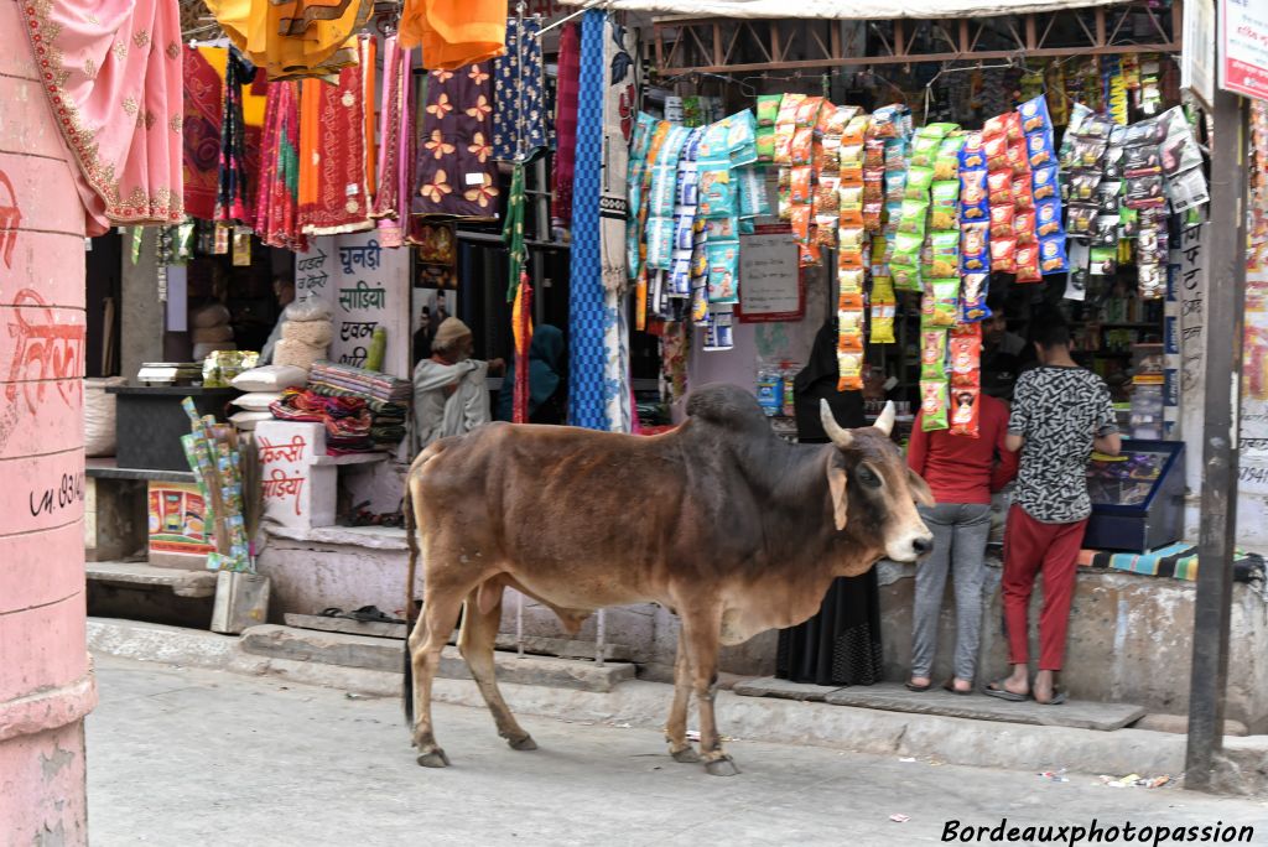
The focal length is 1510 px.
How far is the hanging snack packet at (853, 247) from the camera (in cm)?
762.5
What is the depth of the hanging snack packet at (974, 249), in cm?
737.5
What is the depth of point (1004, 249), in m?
7.301
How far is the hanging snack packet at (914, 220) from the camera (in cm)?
746.9
